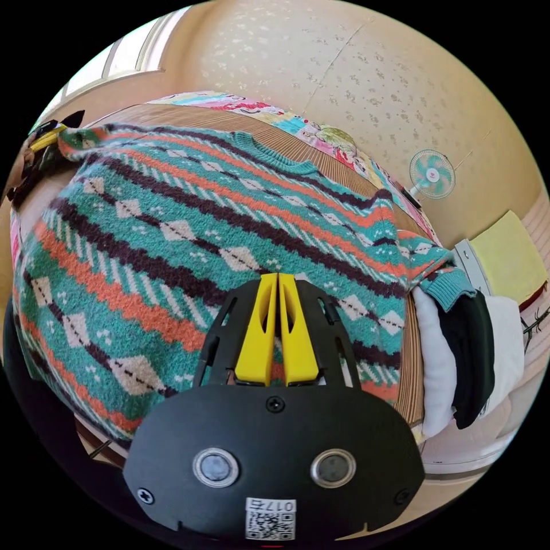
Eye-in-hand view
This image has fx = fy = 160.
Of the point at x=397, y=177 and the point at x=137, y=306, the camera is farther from the point at x=397, y=177.
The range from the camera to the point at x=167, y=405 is 0.04m.
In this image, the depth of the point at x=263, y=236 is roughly 0.18m.
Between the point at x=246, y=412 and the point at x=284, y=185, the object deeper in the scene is the point at x=284, y=185.
